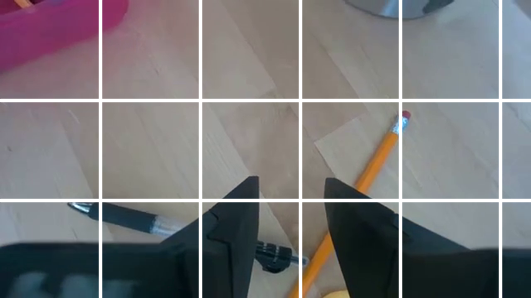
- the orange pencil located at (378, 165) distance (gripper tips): 9.2 cm.
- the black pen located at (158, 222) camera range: 15.9 cm.
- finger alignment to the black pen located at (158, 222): 7.4 cm to the left; 4.2 cm down.
